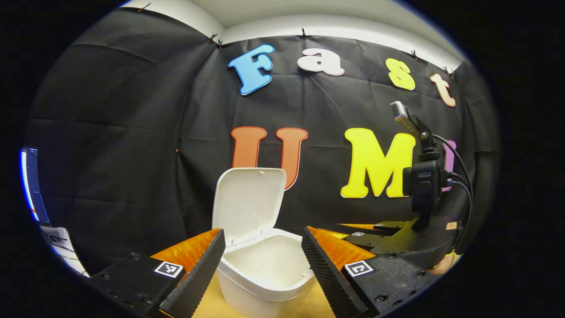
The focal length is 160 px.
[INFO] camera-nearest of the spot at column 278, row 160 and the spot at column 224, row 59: the spot at column 278, row 160
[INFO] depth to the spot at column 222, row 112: 26.0 inches
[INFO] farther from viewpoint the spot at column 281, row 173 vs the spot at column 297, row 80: the spot at column 297, row 80
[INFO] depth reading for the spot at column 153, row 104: 19.0 inches
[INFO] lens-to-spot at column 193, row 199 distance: 24.5 inches
